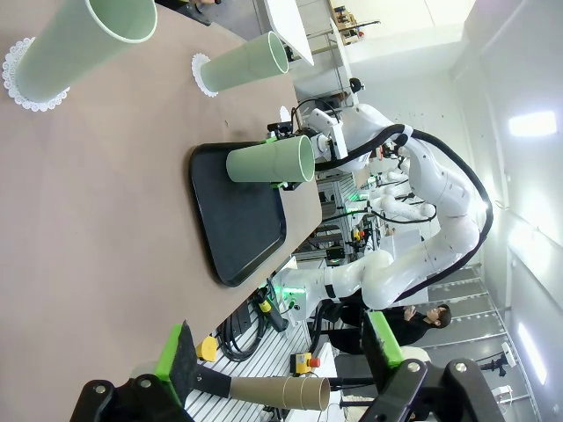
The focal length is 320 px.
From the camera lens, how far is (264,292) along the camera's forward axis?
0.914 metres

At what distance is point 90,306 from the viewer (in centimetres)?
30.4

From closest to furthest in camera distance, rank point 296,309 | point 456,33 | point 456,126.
1. point 296,309
2. point 456,33
3. point 456,126

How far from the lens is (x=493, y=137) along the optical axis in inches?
143.76

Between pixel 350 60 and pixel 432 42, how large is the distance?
1049 mm

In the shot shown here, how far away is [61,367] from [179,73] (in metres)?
0.495

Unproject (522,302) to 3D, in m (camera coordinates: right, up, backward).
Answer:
(3.229, -1.201, -3.253)

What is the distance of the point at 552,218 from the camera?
2.456 m

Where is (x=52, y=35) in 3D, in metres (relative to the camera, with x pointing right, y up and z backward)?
(-0.191, 0.149, -0.186)

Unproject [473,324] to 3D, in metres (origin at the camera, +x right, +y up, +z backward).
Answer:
(2.754, -1.593, -3.753)

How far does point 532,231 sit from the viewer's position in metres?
2.919

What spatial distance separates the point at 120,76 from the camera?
387mm

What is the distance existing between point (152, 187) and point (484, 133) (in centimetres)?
484.2

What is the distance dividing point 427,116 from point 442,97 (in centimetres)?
42.8

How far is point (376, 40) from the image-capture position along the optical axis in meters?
3.363

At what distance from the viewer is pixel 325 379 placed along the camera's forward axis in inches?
27.02

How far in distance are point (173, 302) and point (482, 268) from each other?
5.796 m

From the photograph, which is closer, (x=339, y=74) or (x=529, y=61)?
(x=529, y=61)

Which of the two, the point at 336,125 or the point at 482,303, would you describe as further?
the point at 482,303

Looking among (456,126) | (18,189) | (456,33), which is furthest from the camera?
(456,126)

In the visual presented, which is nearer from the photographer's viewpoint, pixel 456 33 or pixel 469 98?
pixel 456 33

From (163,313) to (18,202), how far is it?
247mm

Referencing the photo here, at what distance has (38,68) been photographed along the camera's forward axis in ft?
0.701
